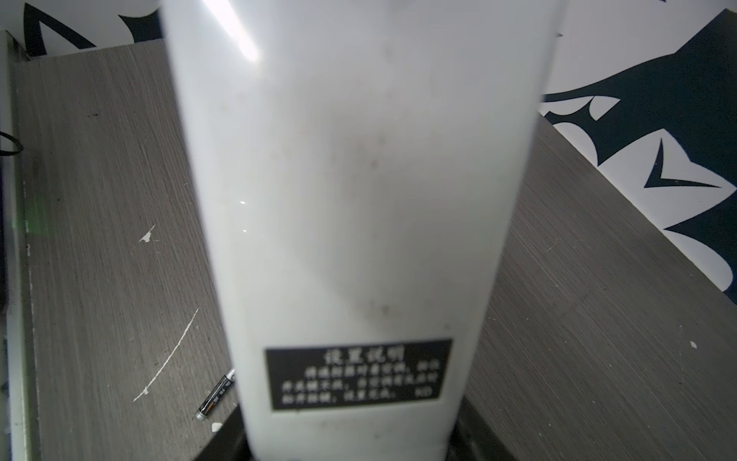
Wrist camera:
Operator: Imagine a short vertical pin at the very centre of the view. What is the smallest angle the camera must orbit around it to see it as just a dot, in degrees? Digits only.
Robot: 29
